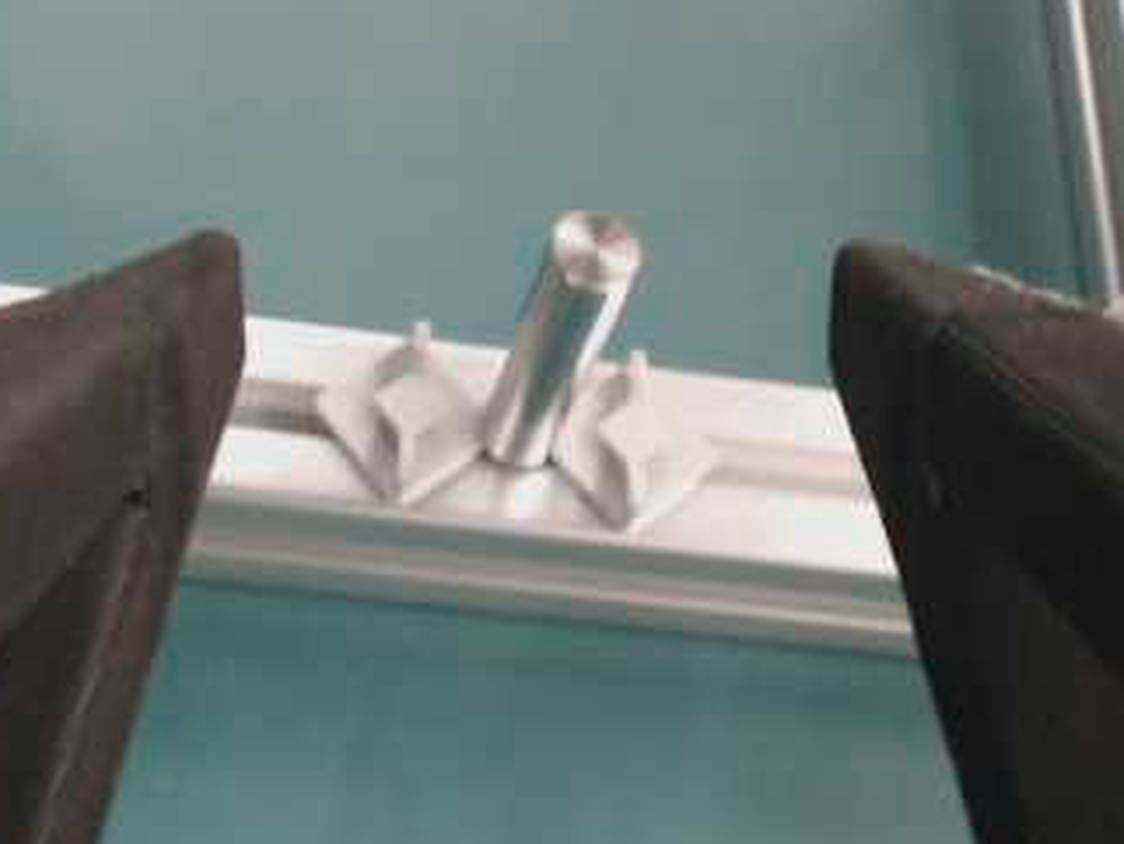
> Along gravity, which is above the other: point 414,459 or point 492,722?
point 414,459
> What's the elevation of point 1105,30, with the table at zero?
around 1.8 cm
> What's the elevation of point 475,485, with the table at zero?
around 2.7 cm
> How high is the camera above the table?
around 31.0 cm
